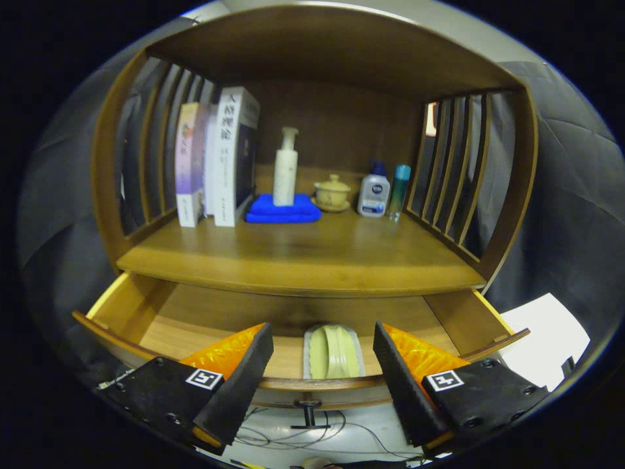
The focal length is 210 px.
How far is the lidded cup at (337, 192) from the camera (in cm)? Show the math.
Real size ≈ 7.6 cm
Edge pixels: (314, 191), (350, 194)
Size in the image = sqrt((350 - 314)^2 + (194 - 191)^2) = 36 px
Depth = focal length * real size / size in the image = 210 * 7.6 / 36 = 44.3 cm
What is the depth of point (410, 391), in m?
0.062
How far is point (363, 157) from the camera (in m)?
0.480
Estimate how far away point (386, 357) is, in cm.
10.6
